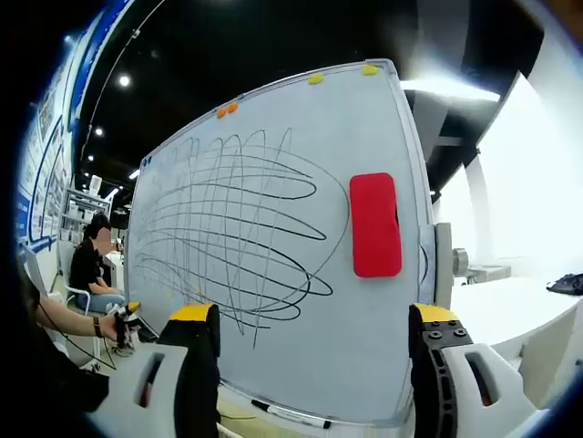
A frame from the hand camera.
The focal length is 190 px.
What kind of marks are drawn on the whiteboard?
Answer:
Dark looping, scribbled lines
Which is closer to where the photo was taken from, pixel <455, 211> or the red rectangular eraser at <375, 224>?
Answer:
red rectangular eraser at <375, 224>
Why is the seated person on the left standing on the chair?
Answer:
They aren't standing; they're sitting on it.
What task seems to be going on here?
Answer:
The gripper seems to be about to wipe scribbles off a whiteboard with an eraser.
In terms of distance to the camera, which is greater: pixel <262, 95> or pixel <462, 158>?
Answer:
pixel <462, 158>
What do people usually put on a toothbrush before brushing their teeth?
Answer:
Toothpaste
